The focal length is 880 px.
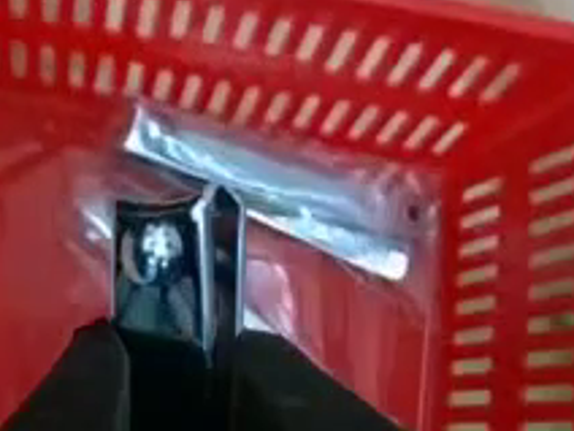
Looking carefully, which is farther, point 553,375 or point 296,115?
point 296,115

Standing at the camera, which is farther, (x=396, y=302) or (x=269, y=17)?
(x=396, y=302)

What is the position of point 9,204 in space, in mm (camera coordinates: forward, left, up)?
(204, 67, 3)

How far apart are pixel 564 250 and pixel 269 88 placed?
70mm

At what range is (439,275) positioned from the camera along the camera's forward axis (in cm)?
22.3

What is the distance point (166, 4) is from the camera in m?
0.18

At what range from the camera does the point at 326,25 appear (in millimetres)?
187

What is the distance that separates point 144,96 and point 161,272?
115 millimetres

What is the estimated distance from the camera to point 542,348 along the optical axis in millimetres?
192

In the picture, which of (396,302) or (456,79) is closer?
(456,79)

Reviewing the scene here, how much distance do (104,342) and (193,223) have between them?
0.66 inches

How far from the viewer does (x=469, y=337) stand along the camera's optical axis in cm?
21.4

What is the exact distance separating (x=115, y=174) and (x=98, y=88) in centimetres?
2.1

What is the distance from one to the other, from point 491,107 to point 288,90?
44 mm

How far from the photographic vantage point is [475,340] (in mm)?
212

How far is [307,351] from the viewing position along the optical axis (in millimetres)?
212

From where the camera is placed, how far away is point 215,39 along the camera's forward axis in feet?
0.62

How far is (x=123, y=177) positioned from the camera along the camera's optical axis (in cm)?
21.0

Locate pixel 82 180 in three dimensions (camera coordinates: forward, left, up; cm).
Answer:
(20.9, 5.0, 0.9)

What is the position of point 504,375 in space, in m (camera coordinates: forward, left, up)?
(0.200, -0.044, -0.034)

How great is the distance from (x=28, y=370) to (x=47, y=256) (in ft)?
0.09
